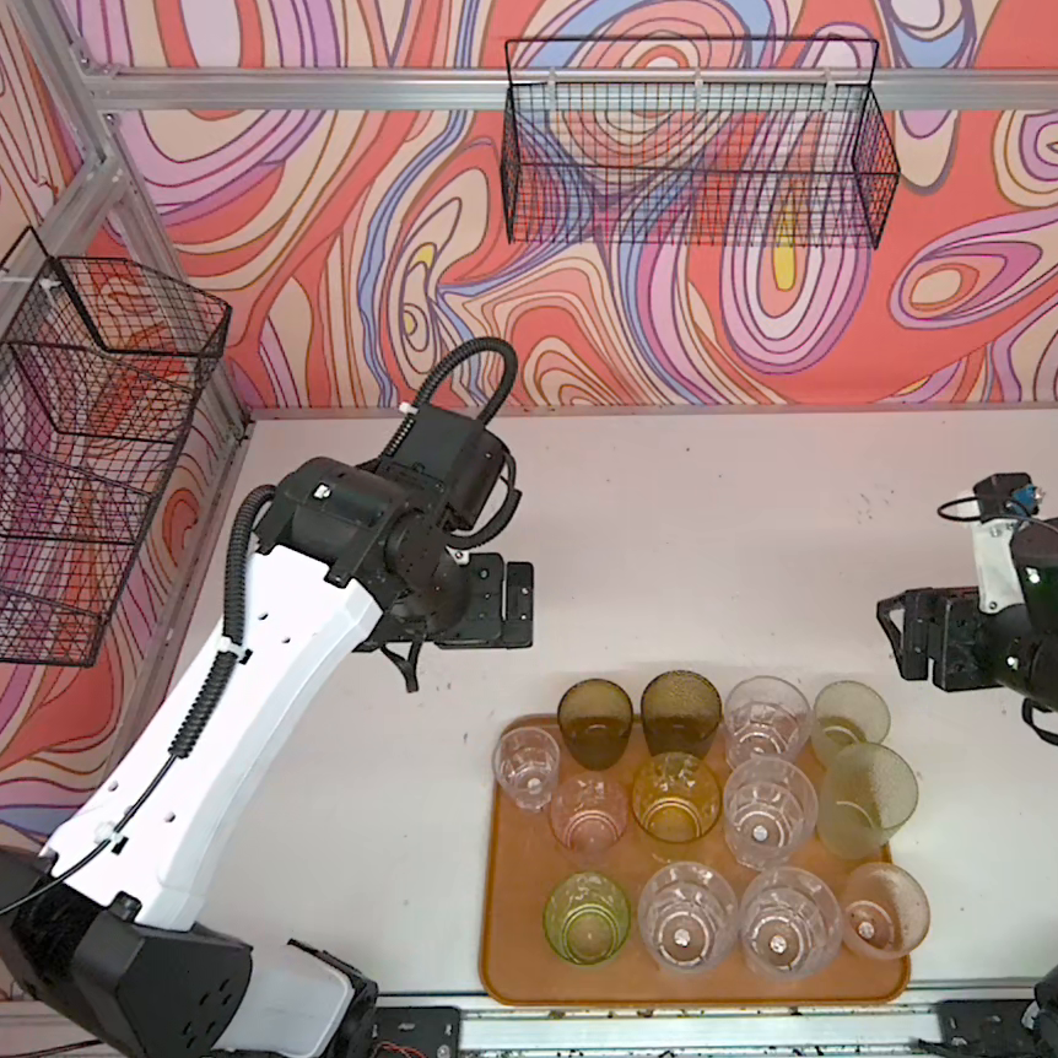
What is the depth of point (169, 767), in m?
0.417
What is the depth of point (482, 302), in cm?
113.7
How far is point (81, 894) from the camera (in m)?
0.396
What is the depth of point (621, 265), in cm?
110.5
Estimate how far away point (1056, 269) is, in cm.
111.2
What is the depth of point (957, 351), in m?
1.201
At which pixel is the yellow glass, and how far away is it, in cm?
(676, 799), 87.9 cm
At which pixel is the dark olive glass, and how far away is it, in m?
(679, 710), 0.907 m
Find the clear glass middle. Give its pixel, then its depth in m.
(762, 711), 0.905 m
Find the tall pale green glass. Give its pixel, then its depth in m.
(867, 794), 0.876 m
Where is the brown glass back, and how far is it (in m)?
(598, 719), 0.903 m
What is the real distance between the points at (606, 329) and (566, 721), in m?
0.532
